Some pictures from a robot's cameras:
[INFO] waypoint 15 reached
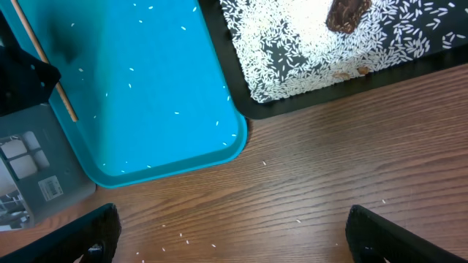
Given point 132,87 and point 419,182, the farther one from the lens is point 132,87.
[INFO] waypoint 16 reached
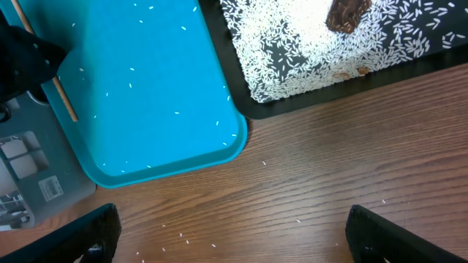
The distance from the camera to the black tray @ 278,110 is 27.0 cm.
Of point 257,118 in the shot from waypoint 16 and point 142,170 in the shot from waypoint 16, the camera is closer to point 257,118 in the shot from waypoint 16.
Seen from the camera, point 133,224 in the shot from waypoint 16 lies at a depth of 42.7 cm.
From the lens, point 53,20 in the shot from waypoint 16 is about 33.9 cm away.
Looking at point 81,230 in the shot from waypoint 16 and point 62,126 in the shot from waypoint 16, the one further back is point 62,126 in the shot from waypoint 16.
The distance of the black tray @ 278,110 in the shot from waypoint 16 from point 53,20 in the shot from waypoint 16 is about 34.5 cm.
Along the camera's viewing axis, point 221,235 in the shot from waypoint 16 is 37.3 cm out.
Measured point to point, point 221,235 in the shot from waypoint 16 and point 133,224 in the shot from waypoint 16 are 16.9 cm apart.
